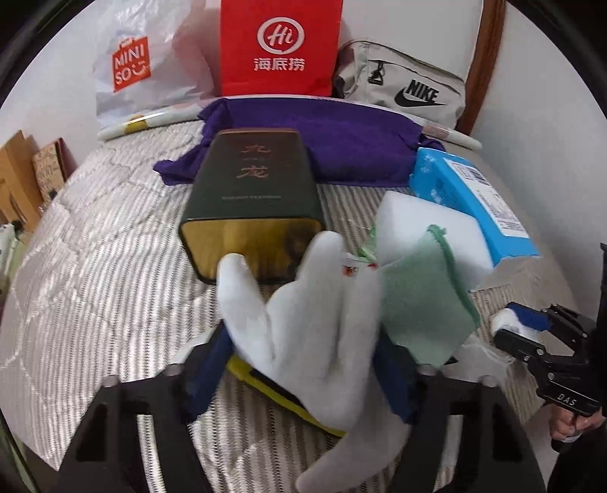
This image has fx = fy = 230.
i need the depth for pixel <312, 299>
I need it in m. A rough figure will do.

Looks like 0.09m.

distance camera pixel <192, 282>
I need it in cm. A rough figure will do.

Approximately 16cm.

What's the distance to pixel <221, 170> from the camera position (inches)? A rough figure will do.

Maybe 5in.

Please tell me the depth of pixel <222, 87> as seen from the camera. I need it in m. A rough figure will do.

Roughly 0.35m.

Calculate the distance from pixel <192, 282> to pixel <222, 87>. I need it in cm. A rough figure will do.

~43cm

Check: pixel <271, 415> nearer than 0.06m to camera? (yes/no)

no

